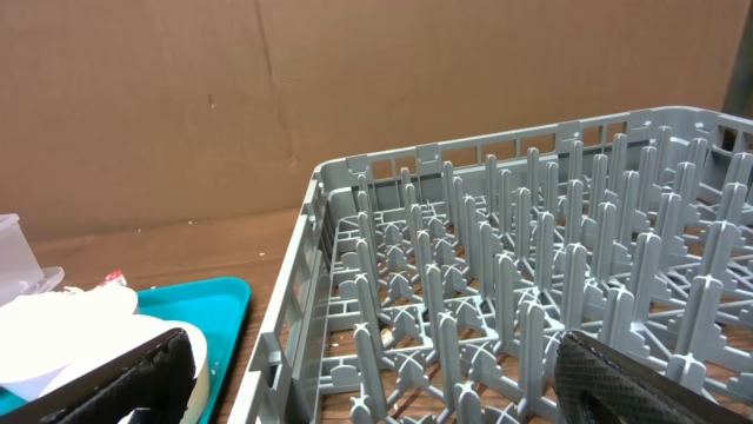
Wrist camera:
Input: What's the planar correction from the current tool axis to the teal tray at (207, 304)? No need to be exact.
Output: Left by 0.19 meters, down by 0.21 meters
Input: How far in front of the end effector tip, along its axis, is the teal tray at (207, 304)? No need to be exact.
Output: 0.28 meters
